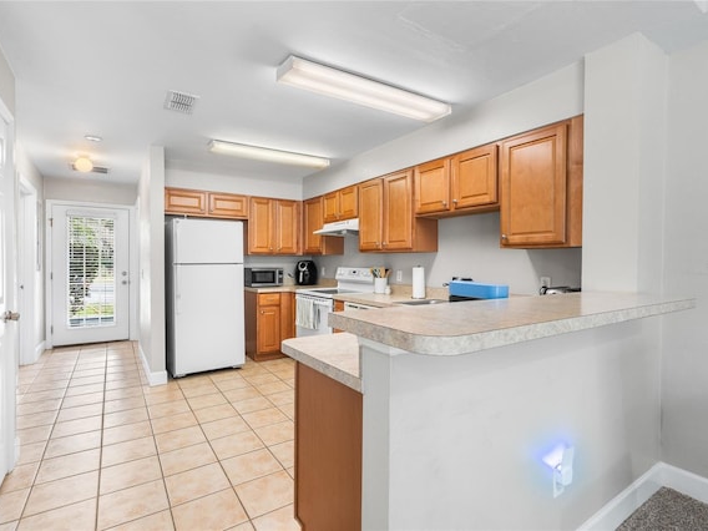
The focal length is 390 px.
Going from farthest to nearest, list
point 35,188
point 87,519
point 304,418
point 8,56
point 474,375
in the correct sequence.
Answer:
1. point 35,188
2. point 8,56
3. point 87,519
4. point 304,418
5. point 474,375

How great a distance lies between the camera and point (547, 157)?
241cm

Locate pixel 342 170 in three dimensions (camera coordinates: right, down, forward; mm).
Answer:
(-140, -1125, 4574)

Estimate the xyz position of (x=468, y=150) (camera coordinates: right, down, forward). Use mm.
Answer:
(874, -884, 2975)

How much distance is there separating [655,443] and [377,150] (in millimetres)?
3193

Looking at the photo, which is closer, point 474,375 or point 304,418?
point 474,375

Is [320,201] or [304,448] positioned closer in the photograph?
[304,448]

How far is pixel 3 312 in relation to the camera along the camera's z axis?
6.82 ft

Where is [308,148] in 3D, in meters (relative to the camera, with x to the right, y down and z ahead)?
(-0.47, -1.21, 4.01)

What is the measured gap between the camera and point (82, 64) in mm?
2268

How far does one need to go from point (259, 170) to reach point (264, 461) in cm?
348

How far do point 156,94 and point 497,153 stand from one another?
2.43 meters

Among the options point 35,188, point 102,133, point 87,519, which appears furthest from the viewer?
point 35,188

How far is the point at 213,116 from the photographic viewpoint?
313cm

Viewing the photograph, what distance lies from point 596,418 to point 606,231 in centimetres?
97

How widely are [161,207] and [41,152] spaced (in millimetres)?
1469

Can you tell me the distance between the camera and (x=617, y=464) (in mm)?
1865

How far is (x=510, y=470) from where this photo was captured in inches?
53.0

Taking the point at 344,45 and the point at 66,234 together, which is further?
the point at 66,234

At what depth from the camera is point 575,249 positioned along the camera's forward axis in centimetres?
258

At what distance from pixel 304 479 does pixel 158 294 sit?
2.96 m

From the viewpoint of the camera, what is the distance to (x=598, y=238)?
2.11 m

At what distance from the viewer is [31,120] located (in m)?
3.17
